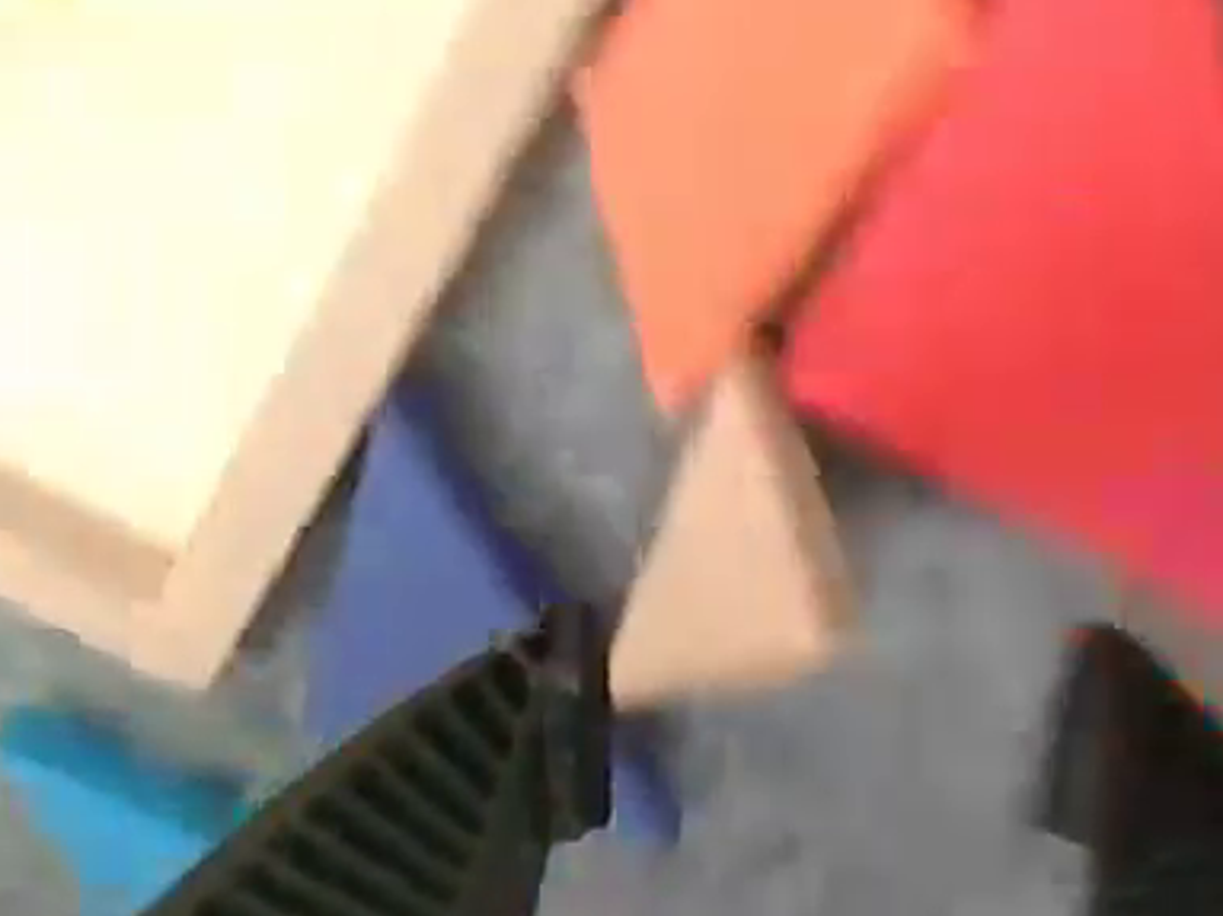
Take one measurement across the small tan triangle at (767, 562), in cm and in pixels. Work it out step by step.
Physical span ≈ 2.3 cm
Edge pixels: (656, 522), (852, 593)
Span in the image = √((852 - 656)² + (593 - 522)²) = 208 px
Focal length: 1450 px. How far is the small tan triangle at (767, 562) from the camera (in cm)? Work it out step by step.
Depth = focal length × physical span / span in the image = 1450 × 2.3 / 208 = 16.0 cm
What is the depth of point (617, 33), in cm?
13.5
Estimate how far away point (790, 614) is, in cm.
15.4
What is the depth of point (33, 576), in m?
0.168
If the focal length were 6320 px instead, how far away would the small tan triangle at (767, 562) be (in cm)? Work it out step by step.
Depth = focal length × physical span / span in the image = 6320 × 2.3 / 208 = 69.9 cm
